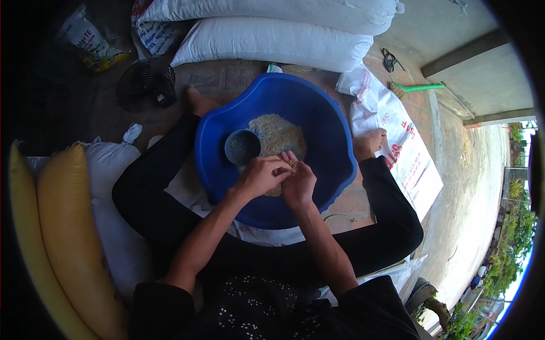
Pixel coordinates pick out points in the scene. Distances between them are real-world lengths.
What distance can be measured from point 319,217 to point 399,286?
1.04 metres

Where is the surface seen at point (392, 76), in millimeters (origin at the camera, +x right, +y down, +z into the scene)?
(682, -565, 730)

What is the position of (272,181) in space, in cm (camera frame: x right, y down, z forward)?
(-0.9, 2.0, 41.6)

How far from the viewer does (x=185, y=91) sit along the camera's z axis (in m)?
0.58

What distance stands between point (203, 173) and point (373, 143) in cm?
61.5

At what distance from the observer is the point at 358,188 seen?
0.71 m

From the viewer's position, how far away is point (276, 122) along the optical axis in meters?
0.64

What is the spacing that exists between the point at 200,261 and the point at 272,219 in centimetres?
23.6

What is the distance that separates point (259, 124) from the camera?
2.075 ft

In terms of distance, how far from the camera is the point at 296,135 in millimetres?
649

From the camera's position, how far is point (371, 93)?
592mm

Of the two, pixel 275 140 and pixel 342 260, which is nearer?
pixel 342 260

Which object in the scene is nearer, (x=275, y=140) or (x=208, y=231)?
(x=208, y=231)

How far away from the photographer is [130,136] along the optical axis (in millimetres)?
481

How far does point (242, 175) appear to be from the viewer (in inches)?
16.15

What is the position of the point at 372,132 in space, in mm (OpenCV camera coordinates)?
(410, -174, 648)

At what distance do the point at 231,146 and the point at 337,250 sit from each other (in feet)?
1.57

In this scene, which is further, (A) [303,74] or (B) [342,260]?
(A) [303,74]

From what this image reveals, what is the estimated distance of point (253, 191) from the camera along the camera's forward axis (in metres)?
0.40

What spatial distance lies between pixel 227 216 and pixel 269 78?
1.290ft

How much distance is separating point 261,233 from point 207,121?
0.46 meters
